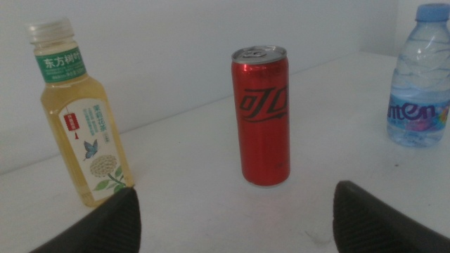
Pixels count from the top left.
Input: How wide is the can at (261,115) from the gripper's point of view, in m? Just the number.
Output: 0.053
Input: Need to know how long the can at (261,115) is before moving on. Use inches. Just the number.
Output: 6.0
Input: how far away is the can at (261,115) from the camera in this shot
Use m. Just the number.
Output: 0.308
